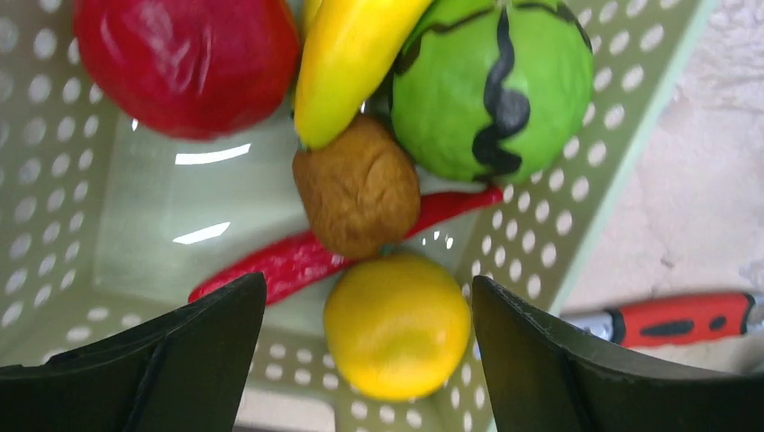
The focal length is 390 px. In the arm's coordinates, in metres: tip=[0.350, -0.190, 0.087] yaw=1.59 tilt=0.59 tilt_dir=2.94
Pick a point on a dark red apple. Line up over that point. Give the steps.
Dark red apple: pixel (192, 60)
Going straight down, the gripper lands at: (363, 263)
Offset right in the image ≈ -0.054 m
Offset up in the image ≈ 0.078 m
Image right, in the arm's axes = (cos(yaw), sin(yaw)) = (cos(1.59), sin(1.59)) = (-0.019, 1.000)
Image up, in the arm's axes = (-sin(yaw), cos(yaw)) = (-1.000, -0.019)
Move = offset right × image right + offset up × image up = -0.054 × (-0.019, 1.000) + 0.078 × (-1.000, -0.019) = (-0.077, -0.055) m
Goal = tip + move = (0.350, -0.190) + (-0.077, -0.055) = (0.273, -0.245) m
Distance to move = √((-0.077)² + (-0.055)²) = 0.095 m
Already lined up (within 0.02 m)? 0.095 ≥ 0.02, so no
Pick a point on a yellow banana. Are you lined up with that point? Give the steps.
Yellow banana: pixel (361, 29)
Going straight down, the gripper lands at: (363, 263)
Offset right in the image ≈ 0.000 m
Offset up in the image ≈ 0.090 m
Image right, in the arm's axes = (cos(yaw), sin(yaw)) = (cos(1.59), sin(1.59)) = (-0.019, 1.000)
Image up, in the arm's axes = (-sin(yaw), cos(yaw)) = (-1.000, -0.019)
Move = offset right × image right + offset up × image up = 0.000 × (-0.019, 1.000) + 0.090 × (-1.000, -0.019) = (-0.090, -0.002) m
Goal = tip + move = (0.350, -0.190) + (-0.090, -0.002) = (0.260, -0.192) m
Distance to move = √((-0.090)² + (-0.002)²) = 0.090 m
Lined up (within 0.02 m)? 0.090 ≥ 0.02, so no
